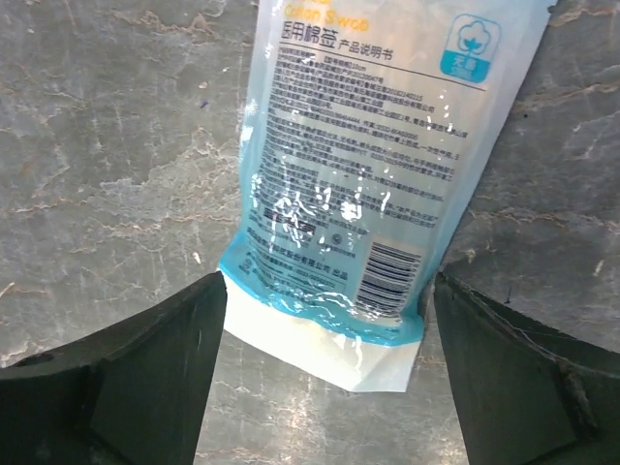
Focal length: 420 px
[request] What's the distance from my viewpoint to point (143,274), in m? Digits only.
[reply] 0.211
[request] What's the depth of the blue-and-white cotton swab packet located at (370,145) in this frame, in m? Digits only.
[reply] 0.137
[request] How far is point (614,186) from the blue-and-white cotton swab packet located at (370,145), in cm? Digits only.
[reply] 7.5
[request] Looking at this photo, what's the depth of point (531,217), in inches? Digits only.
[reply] 5.2
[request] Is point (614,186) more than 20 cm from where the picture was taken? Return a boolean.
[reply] False
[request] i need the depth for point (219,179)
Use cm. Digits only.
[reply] 17.7
